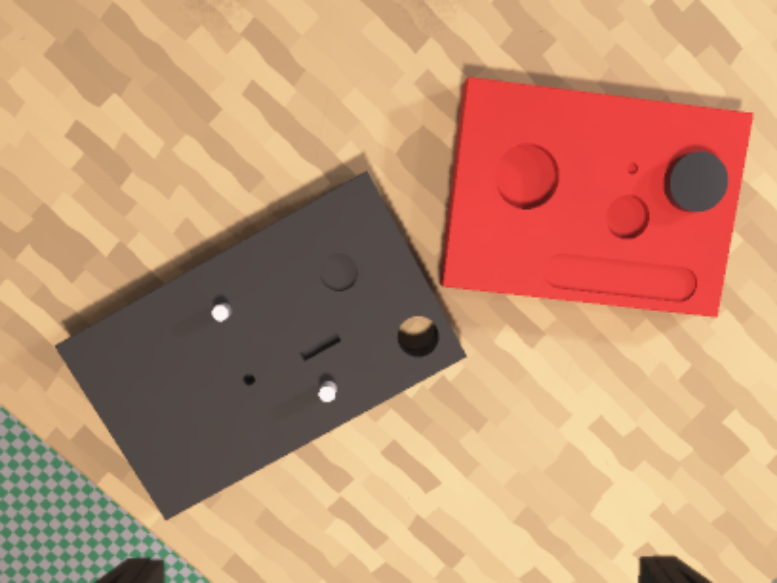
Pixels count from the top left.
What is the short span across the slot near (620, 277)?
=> about 19 millimetres
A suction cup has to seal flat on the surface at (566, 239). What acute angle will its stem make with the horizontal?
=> about 90°
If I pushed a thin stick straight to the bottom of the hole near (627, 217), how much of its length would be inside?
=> about 8 millimetres
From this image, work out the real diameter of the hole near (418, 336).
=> about 22 millimetres
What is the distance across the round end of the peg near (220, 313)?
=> about 8 millimetres
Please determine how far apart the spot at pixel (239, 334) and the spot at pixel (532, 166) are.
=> about 177 millimetres
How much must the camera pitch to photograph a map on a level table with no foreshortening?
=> about 5°
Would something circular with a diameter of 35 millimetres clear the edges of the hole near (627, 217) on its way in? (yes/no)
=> no
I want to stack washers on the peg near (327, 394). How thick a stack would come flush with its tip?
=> about 14 millimetres
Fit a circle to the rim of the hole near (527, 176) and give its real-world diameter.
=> about 33 millimetres
